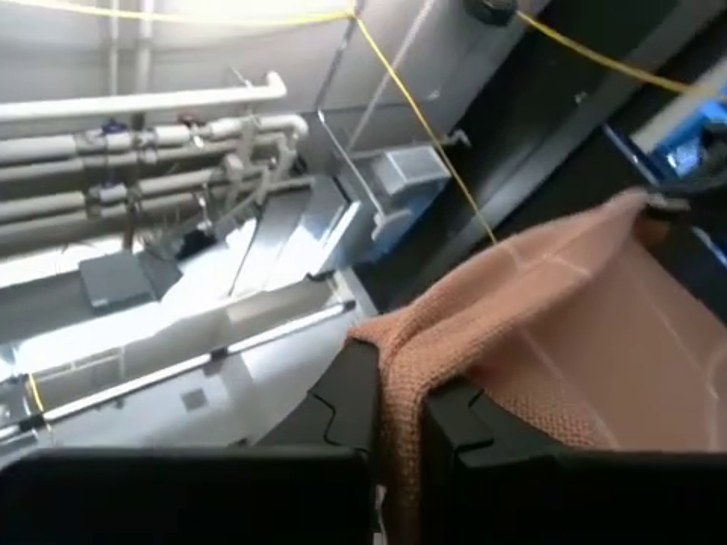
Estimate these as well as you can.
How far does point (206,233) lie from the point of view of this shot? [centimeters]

304.0 cm

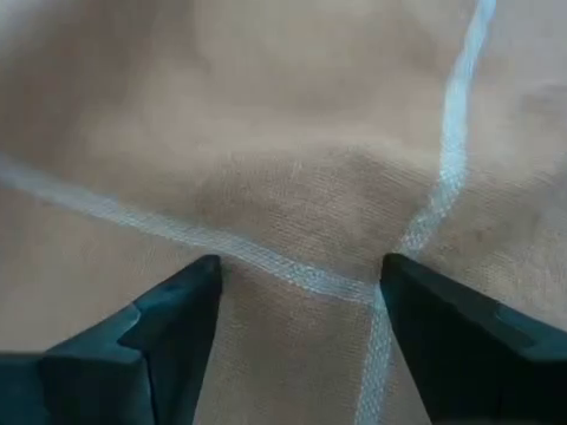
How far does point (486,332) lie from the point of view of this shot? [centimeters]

6.7 cm

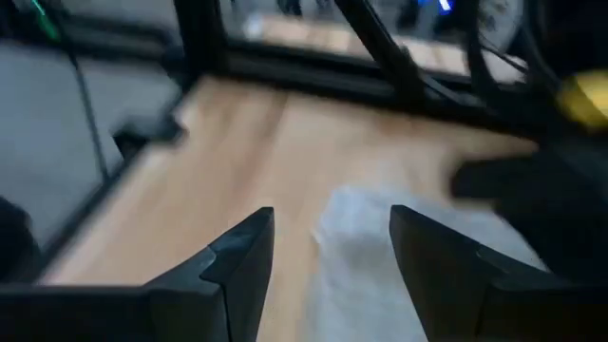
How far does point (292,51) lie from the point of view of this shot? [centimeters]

33.2 cm

